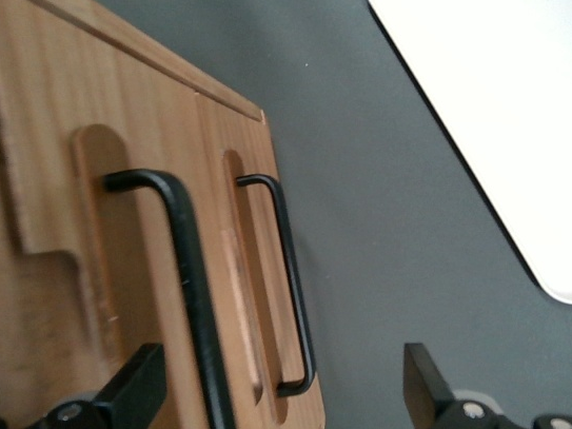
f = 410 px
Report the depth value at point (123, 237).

0.171 m

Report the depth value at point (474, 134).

0.379 m

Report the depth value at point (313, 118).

0.422 m

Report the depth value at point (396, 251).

0.409 m

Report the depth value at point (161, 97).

0.224 m

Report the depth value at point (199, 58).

0.448 m

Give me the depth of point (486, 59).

0.371 m

